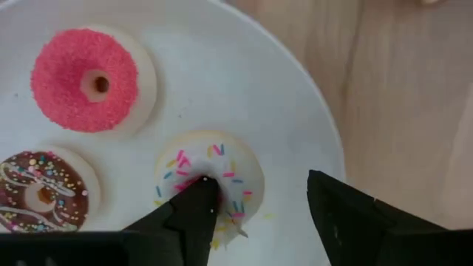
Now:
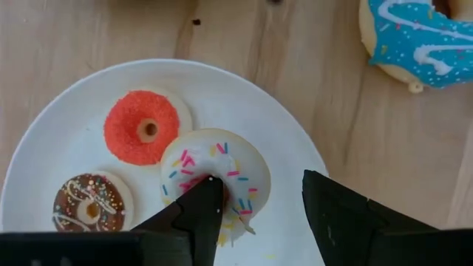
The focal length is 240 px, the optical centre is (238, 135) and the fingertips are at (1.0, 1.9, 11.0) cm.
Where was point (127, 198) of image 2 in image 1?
[87, 175]
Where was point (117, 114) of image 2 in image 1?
[47, 67]
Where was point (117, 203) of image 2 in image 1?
[74, 183]
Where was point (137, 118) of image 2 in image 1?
[78, 70]
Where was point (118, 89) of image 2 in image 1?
[39, 26]
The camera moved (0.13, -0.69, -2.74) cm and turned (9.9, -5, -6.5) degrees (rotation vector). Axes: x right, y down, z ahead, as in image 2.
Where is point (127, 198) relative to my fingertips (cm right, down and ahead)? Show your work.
Match in image 1: (87, 175)
Lens distortion: small
Without the rotation = (87, 175) rotated by (-9.9, 5, 6.5) degrees = (104, 200)
Disparity in x = 104 - 127 = -23 px
Pixels from centre = 104 - 238 = -134 px
Depth = (focal length * move right - pixels from centre * move ahead) / disparity = (240 * 0.13 - (-134) * (-2.74)) / (-23) = (31.2 - 367.16) / (-23) = -335.96 / (-23) = 14.6 cm
Right of the camera = (x - centre x) * depth / focal length = (127 - 238) * 14.6 / 240 = -6.8 cm
Down from the camera = (y - centre y) * depth / focal length = (198 - 135) * 14.6 / 240 = 3.8 cm
From the fingertips = (right, down, depth) - fingertips = (-6.8, 3.8, 14.6) - (1.0, 1.9, 11.0) = (-7.8, 1.9, 3.6) cm
Would the fingertips close on that exact spot? no
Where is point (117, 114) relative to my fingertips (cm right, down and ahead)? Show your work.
Match in image 1: (47, 67)
Lens distortion: small
Without the rotation = (47, 67) rotated by (-9.9, 5, 6.5) degrees = (91, 95)
Disparity in x = 91 - 117 = -26 px
Pixels from centre = 91 - 238 = -147 px
Depth = (focal length * move right - pixels from centre * move ahead) / disparity = (240 * 0.13 - (-147) * (-2.74)) / (-26) = (31.2 - 402.78) / (-26) = -371.58 / (-26) = 14.3 cm
Right of the camera = (x - centre x) * depth / focal length = (117 - 238) * 14.3 / 240 = -7.2 cm
Down from the camera = (y - centre y) * depth / focal length = (114 - 135) * 14.3 / 240 = -1.3 cm
From the fingertips = (right, down, depth) - fingertips = (-7.2, -1.3, 14.3) - (1.0, 1.9, 11.0) = (-8.2, -3.2, 3.3) cm
Would the fingertips close on that exact spot? no
